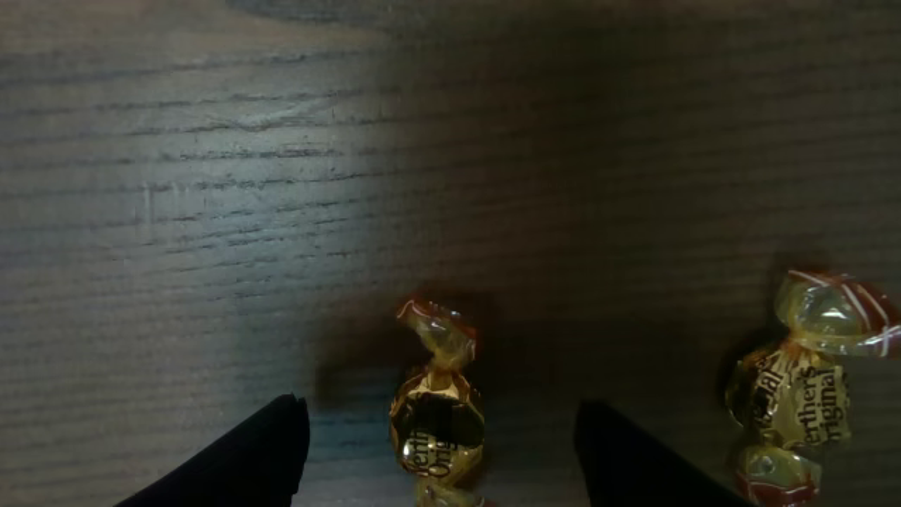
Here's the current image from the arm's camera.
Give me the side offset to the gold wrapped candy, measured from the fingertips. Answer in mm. 2 millimeters to the left.
